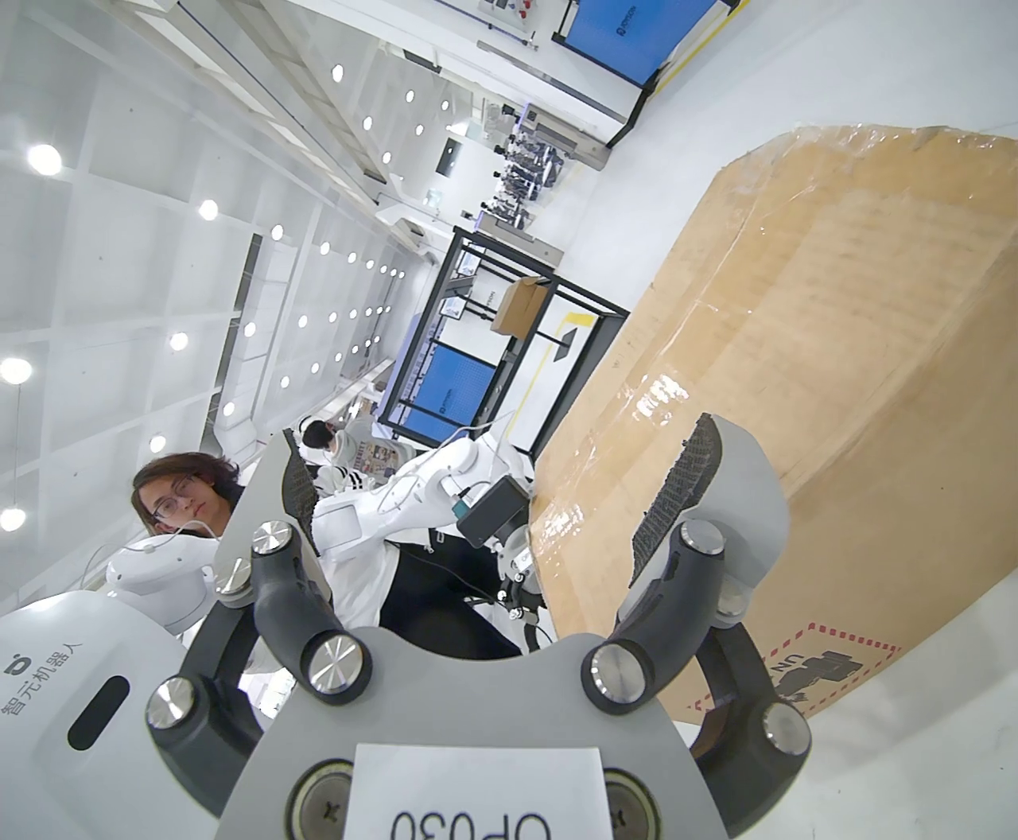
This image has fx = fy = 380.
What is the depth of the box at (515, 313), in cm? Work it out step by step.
Real size ≈ 23.5 cm
Opposite edges: (506, 335), (533, 276)
Size in the image = sqrt((533 - 506)^2 + (335 - 276)^2) = 65 px
Distance from the camera = focal length * real size / size in the image = 380 * 23.5 / 65 = 137.4 cm
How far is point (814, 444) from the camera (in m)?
0.136
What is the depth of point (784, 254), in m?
0.176
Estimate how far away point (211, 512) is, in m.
1.000
